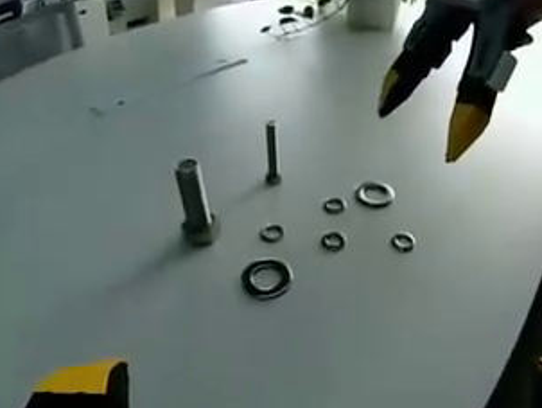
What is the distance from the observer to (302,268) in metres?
0.28

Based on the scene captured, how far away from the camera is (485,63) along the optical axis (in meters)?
0.24

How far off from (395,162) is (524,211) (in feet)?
0.47

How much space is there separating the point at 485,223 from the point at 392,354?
0.16m

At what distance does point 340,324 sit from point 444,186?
0.633ft

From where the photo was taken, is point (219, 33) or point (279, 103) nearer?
point (279, 103)

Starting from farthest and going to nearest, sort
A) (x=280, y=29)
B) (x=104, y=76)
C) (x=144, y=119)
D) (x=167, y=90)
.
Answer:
(x=280, y=29)
(x=104, y=76)
(x=167, y=90)
(x=144, y=119)

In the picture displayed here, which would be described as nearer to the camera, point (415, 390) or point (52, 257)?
point (415, 390)

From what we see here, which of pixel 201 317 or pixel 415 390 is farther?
pixel 201 317

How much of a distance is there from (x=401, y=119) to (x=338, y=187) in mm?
181

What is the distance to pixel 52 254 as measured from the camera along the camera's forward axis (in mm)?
298

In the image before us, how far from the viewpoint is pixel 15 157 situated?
0.45 metres

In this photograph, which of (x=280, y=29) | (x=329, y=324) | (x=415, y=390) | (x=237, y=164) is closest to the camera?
(x=415, y=390)

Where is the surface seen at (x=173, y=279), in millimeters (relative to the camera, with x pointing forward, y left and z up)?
(274, 74, -56)

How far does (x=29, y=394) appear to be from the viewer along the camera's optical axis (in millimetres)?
193

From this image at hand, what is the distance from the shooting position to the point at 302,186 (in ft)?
1.17

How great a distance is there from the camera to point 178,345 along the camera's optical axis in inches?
8.97

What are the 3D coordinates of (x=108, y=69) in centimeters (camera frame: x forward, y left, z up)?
(72.4, 35.4, 28.3)

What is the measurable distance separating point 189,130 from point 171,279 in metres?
0.24

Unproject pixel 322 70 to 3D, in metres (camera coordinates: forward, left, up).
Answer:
(0.618, -0.084, 0.228)

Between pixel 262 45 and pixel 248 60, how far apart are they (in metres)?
0.10

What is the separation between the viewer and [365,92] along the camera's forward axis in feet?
1.77

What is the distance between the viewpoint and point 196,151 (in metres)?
0.42
